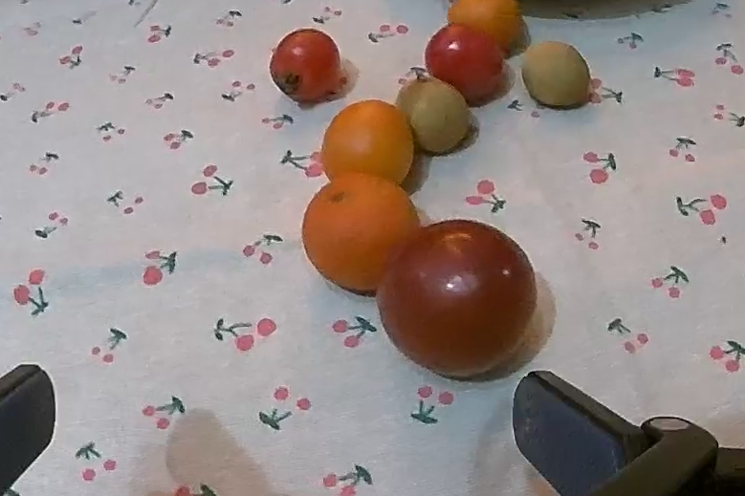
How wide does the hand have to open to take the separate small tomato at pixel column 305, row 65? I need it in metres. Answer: The separate small tomato at pixel column 305, row 65: about 0.029 metres.
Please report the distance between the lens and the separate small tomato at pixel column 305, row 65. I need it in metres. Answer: I'd estimate 0.273 metres.
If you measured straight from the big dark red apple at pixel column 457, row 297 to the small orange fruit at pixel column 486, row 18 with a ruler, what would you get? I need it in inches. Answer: approx 5.8 inches
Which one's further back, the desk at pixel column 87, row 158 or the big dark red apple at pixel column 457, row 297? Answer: The desk, I'd say.
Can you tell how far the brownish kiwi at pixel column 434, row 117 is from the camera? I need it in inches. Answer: I'd say 9.6 inches.
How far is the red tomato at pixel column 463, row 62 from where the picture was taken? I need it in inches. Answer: Close to 10.0 inches.
